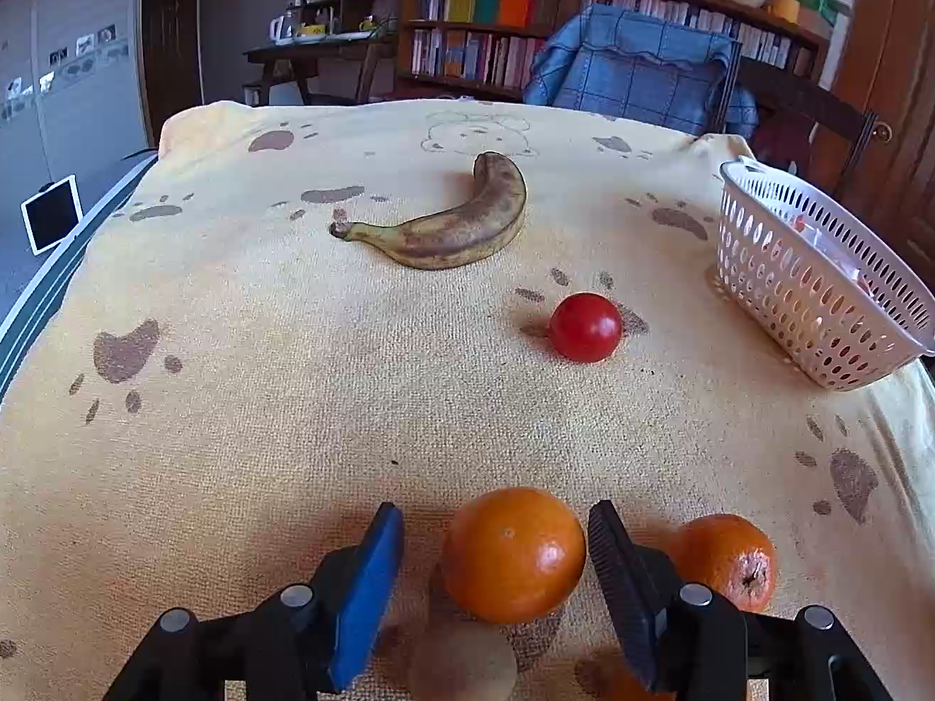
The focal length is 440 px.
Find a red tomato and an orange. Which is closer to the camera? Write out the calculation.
Red tomato: pixel (584, 328), depth ≈ 17.1 cm
Orange: pixel (513, 554), depth ≈ 9.3 cm
Comparison: 9.3 < 17.1
Answer: orange
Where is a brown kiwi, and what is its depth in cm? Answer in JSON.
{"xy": [461, 670], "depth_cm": 9.0}
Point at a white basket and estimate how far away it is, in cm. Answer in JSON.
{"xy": [811, 286], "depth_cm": 16.7}
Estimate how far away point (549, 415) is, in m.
0.167
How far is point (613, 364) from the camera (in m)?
0.189
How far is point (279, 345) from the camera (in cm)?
16.8
